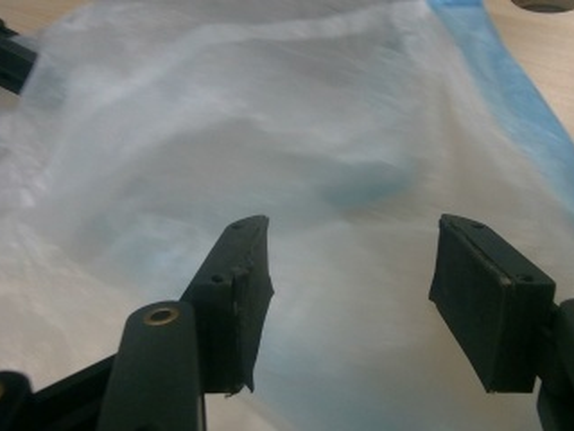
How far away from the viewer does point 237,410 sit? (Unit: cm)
14.3 centimetres
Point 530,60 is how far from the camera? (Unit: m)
0.223 metres
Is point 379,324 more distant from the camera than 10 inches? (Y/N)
N
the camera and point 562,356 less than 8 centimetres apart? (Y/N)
Y
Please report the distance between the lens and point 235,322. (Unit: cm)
7.2 centimetres
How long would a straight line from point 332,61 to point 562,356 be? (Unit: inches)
8.5 inches
